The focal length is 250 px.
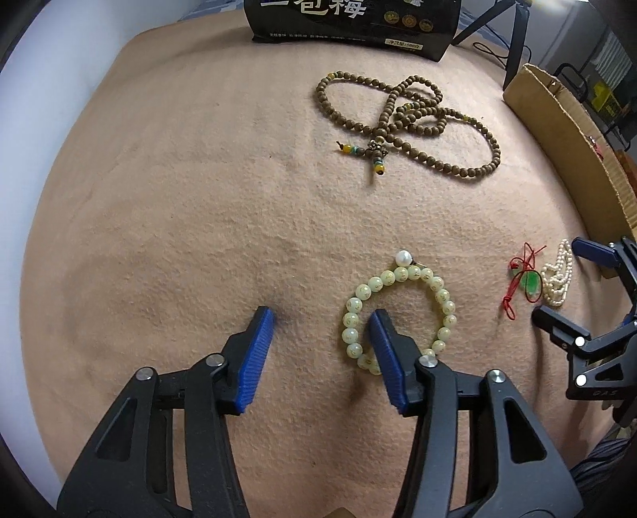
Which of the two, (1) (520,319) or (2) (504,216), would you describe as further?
(2) (504,216)

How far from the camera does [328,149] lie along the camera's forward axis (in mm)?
148

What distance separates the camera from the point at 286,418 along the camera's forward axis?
0.102 m

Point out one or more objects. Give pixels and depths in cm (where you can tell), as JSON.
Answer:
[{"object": "white pearl necklace", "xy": [557, 274]}, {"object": "loose pearl earring", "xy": [404, 257], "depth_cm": 12.5}, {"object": "pale green bead bracelet", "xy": [438, 297]}, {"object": "long brown bead necklace", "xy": [410, 119]}, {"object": "black snack bag", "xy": [350, 24]}, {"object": "cardboard box", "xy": [573, 132]}]

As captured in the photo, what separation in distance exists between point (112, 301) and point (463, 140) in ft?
0.924

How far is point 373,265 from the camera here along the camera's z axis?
4.97 inches

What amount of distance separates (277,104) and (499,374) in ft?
0.686

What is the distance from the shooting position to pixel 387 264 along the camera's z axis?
127mm

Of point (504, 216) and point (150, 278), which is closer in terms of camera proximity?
point (150, 278)

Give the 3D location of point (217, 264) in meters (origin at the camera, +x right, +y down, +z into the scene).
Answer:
(-0.054, 0.007, 0.123)

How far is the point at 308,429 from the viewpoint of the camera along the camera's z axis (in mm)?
101

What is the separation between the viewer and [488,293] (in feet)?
0.404

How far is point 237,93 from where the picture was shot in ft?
0.544

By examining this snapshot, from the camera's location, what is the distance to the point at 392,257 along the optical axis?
128 mm

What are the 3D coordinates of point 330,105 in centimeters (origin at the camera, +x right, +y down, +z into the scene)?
(0.8, -10.8, 15.8)

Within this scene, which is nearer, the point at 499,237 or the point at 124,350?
the point at 124,350

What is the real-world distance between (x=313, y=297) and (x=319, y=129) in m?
0.111

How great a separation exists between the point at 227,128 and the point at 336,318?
0.482 feet
